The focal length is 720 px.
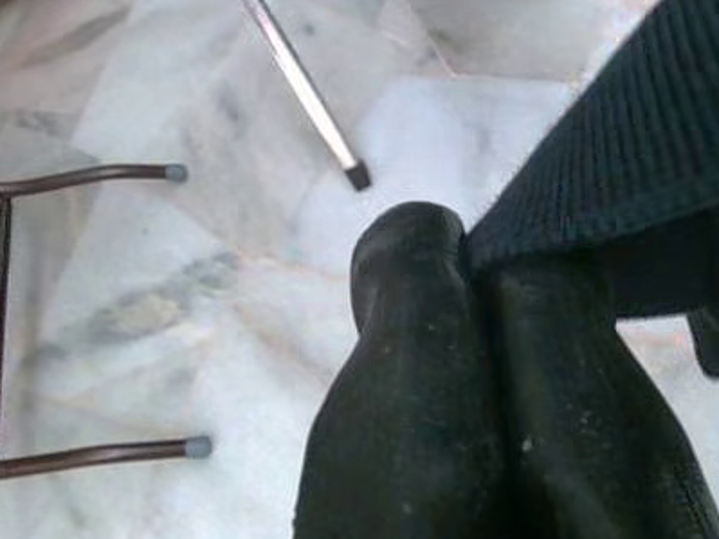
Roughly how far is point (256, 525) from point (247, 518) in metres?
0.014

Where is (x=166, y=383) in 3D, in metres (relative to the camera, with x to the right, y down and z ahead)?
(-0.230, 0.136, 0.905)

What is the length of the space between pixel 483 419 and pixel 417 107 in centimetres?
84.7

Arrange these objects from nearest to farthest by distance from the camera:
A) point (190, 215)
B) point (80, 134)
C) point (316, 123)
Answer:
1. point (316, 123)
2. point (190, 215)
3. point (80, 134)

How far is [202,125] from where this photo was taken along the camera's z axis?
3.350ft

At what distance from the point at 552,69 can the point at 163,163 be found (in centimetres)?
54.8

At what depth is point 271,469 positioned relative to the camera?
0.819m

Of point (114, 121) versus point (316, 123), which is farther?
point (114, 121)

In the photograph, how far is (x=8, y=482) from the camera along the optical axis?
3.286 ft

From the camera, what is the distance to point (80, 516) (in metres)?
0.929

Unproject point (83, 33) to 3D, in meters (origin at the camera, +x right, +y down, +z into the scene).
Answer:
(-0.464, -0.399, 1.231)

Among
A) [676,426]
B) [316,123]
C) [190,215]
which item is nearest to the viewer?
[676,426]

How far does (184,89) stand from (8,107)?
1.256ft

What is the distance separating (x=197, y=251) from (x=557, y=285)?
0.904 meters

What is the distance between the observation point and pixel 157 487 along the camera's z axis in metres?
0.887

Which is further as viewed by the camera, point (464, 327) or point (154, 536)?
point (154, 536)

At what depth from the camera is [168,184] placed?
1011 mm

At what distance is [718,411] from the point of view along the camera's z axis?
63.9cm

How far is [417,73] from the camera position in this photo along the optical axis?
898 millimetres

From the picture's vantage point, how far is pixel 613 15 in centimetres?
80.4

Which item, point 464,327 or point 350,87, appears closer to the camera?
point 464,327

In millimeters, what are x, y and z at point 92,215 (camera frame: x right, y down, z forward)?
(-379, -79, 1063)

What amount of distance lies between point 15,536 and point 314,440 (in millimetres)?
1039
